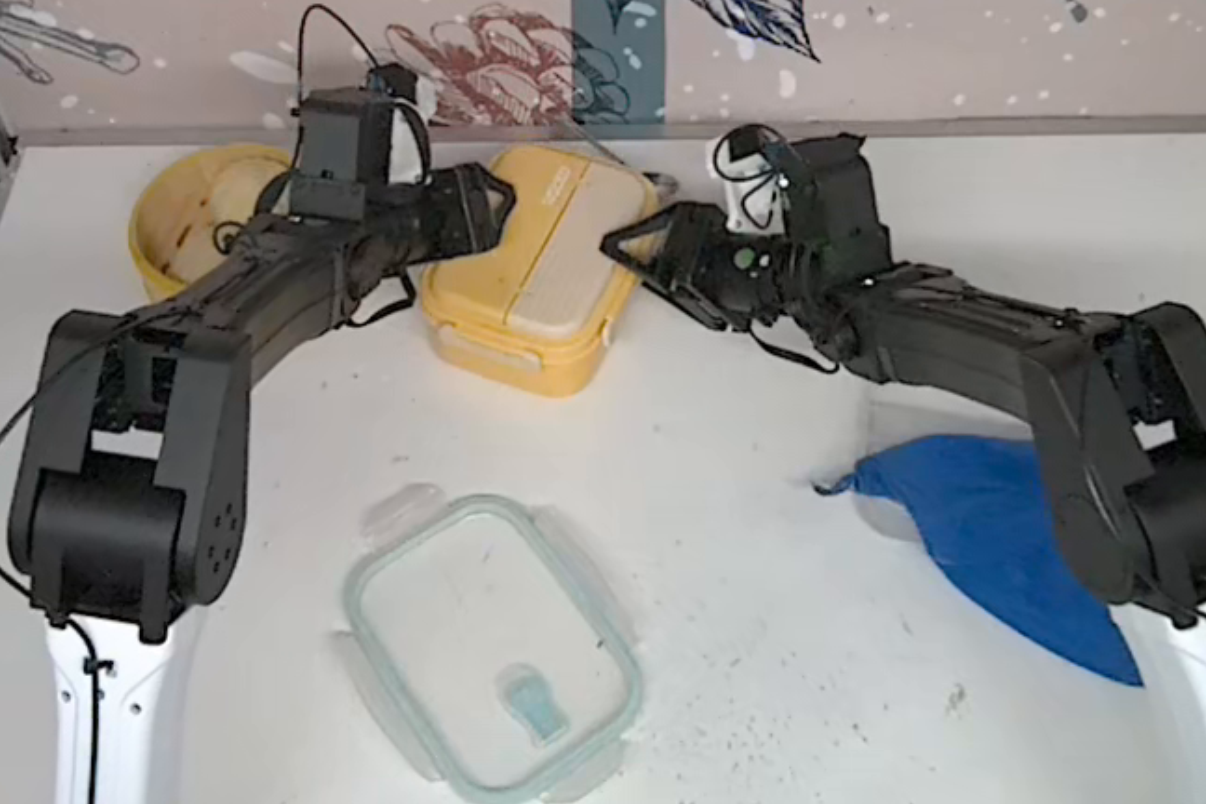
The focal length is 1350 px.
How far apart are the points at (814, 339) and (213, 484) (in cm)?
42.2
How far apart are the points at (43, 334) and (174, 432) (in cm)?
54.1
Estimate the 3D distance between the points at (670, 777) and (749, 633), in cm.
11.2
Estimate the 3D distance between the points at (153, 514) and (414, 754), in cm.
33.6
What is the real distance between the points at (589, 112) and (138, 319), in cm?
67.9
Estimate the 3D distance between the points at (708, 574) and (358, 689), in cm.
25.7
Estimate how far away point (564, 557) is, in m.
0.95
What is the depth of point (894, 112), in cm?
128.0
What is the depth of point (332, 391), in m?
1.06
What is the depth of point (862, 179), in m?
0.89
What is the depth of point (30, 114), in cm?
126.1
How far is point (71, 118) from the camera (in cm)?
126.9
